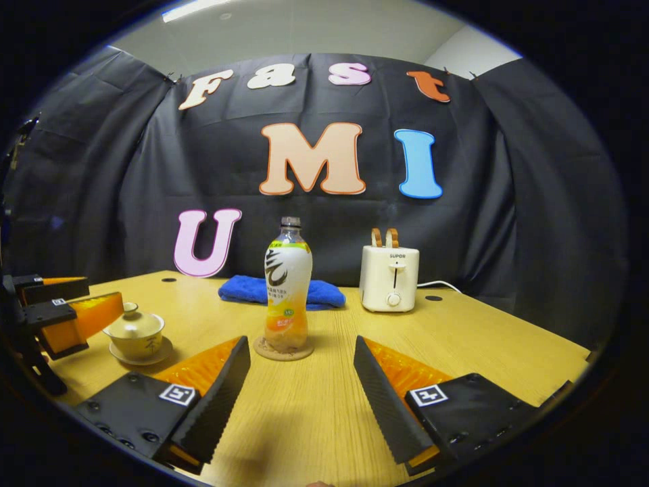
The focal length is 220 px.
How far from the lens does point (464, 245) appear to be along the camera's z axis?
74.3cm

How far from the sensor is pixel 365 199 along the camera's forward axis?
0.75 meters

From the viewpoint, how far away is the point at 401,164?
0.74 metres

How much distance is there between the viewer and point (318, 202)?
758 millimetres

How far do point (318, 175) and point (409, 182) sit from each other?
0.34 meters

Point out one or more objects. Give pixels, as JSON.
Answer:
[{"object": "water bottle", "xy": [287, 293]}]

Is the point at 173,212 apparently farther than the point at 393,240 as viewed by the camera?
Yes

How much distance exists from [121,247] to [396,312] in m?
1.17

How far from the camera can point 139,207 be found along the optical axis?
736mm

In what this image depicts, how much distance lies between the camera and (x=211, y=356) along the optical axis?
0.10 m

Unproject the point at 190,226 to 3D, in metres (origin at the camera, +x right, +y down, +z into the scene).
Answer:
(-0.579, -0.086, 0.815)

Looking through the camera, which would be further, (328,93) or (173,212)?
(173,212)

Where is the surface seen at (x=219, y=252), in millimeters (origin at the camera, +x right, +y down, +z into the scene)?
(-409, 39, 775)

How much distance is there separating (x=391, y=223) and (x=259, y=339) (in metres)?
0.63

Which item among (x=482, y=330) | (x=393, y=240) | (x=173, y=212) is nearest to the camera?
(x=482, y=330)

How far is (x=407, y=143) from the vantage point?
0.72 m

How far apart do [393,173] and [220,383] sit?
826 millimetres

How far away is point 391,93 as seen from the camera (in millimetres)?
709
